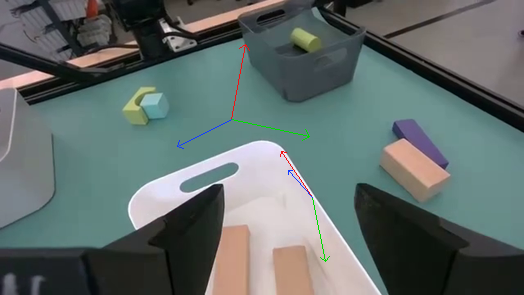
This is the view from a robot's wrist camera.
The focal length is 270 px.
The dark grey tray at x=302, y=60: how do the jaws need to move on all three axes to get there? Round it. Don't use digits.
Right by two inches / up by two inches / forward by ten inches.
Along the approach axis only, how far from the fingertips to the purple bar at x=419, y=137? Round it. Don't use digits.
Eight inches.
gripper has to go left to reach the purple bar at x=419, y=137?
No.
